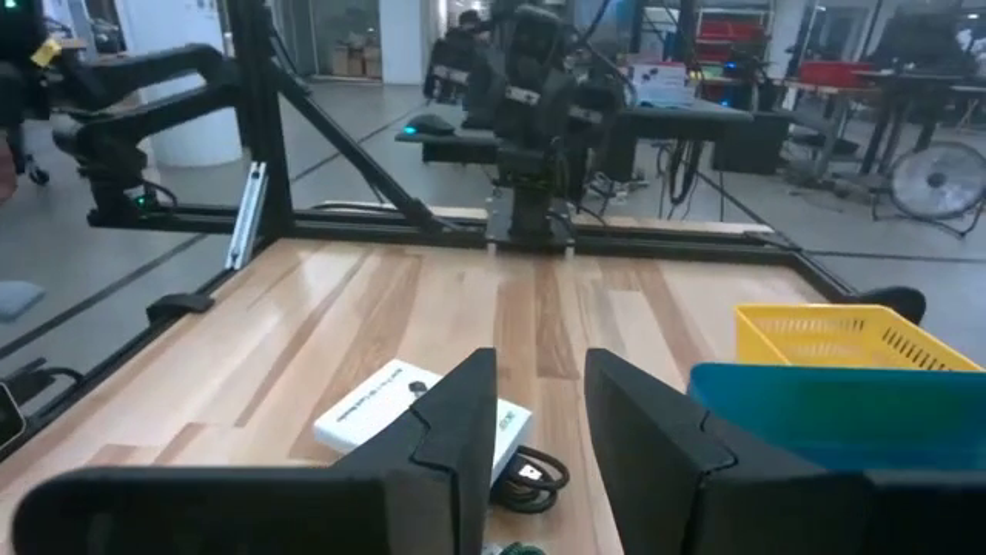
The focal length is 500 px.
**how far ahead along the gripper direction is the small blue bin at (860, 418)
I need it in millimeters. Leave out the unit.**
215

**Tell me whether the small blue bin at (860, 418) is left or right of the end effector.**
right

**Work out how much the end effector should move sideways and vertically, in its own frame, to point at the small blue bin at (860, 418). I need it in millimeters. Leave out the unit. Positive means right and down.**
260, 169

